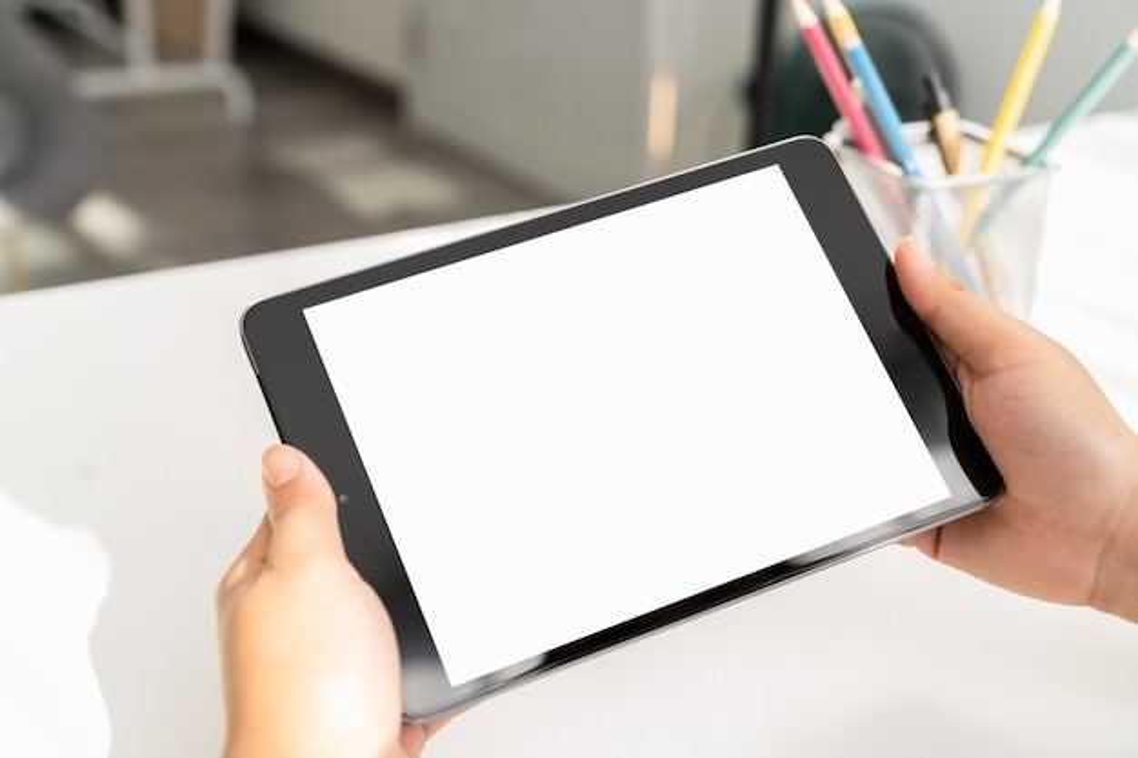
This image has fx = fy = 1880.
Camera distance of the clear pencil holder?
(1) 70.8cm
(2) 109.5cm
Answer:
(1) 70.8cm
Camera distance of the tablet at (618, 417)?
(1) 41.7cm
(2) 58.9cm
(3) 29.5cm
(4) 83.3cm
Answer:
(2) 58.9cm
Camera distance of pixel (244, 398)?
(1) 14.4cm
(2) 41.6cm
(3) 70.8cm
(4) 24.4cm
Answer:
(3) 70.8cm
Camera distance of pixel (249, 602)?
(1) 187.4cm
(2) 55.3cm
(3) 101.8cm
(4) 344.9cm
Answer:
(2) 55.3cm
